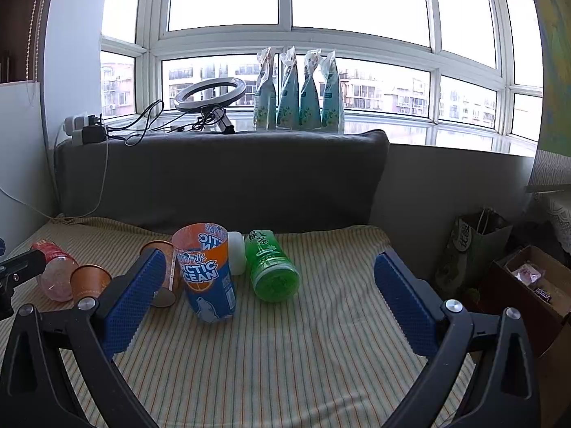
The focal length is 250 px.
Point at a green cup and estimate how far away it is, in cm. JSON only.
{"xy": [271, 266], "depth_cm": 31.7}
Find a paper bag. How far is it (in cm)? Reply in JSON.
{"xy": [470, 248], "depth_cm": 48.3}
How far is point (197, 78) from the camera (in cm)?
122.7
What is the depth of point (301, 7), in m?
1.078
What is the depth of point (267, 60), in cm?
61.0
